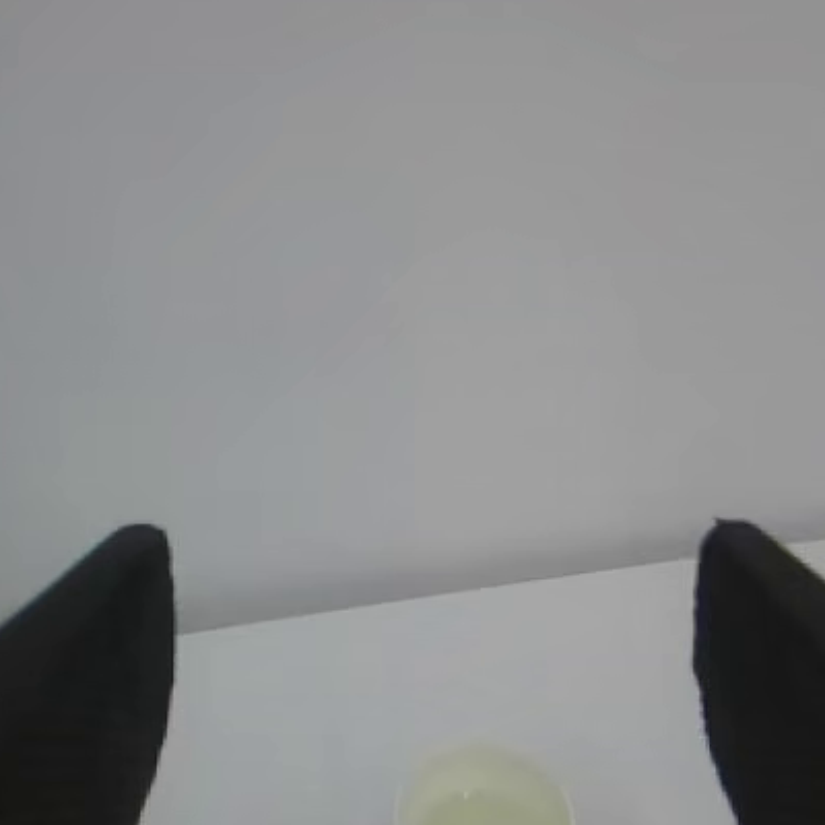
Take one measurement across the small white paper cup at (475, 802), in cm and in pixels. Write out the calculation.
Actual span ≈ 6.3 cm
Endpoints: (401, 802), (568, 802)
Apparent span = 568 − 401 = 167 px
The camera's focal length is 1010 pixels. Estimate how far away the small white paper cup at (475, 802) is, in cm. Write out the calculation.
Distance from the camera = focal length × actual span ÷ apparent span = 1010 × 6.3 ÷ 167 = 38.1 cm
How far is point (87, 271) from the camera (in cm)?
50.8
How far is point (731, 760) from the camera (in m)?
0.11
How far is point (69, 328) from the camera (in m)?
0.53
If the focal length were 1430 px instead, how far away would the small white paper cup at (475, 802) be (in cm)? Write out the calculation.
Distance from the camera = focal length × actual span ÷ apparent span = 1430 × 6.3 ÷ 167 = 53.9 cm
